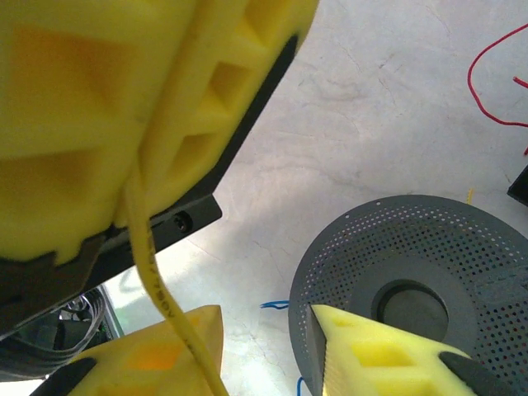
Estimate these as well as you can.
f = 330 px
<question>Tell me the distance from the viewpoint to the grey spool. Use a full sentence.</question>
<answer>In camera coordinates, the grey spool has a depth of 25.7 centimetres.</answer>
<question>teleop check: sideways distance from claw to the grey spool? Use a full sentence.</question>
<answer>Seen from the wrist camera, the grey spool is offset from the fingertips by 13.9 centimetres right.</answer>
